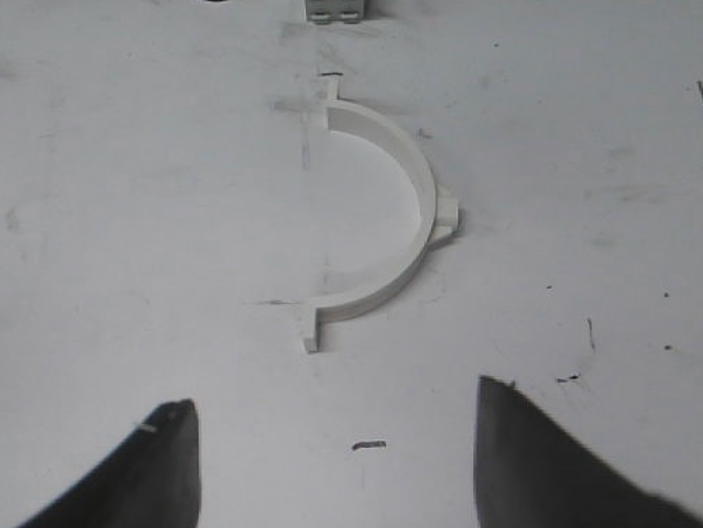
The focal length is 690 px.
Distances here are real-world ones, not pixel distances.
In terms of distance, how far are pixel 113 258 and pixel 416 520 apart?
0.197 meters

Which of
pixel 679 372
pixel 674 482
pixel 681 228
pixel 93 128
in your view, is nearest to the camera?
pixel 674 482

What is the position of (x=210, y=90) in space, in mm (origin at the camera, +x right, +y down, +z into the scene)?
(-82, -101, 403)

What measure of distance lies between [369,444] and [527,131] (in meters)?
0.194

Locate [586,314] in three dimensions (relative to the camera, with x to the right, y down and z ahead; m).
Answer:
(0.114, 0.025, 0.342)

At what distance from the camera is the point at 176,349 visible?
13.19 inches

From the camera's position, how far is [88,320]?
0.342 meters

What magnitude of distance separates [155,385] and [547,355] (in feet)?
0.610

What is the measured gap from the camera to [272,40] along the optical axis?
0.419 meters

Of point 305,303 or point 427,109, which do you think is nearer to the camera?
point 305,303

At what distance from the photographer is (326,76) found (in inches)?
16.03

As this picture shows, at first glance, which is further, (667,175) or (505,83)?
(505,83)

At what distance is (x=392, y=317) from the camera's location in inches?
13.49

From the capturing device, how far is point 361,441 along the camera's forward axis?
12.44 inches

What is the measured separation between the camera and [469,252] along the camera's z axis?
35.8 cm

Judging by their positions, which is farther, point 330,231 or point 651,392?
point 330,231

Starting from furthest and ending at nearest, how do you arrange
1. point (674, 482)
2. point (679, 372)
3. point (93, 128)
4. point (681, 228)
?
point (93, 128) > point (681, 228) > point (679, 372) > point (674, 482)

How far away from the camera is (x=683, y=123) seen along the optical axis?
0.391 m

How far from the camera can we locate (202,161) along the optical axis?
38.2cm

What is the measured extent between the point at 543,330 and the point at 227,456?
0.160 meters

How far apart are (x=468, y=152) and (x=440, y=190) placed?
3.6 cm

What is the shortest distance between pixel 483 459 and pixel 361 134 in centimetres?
29.3

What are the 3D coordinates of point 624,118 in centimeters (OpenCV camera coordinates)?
(15.1, -8.1, 39.2)
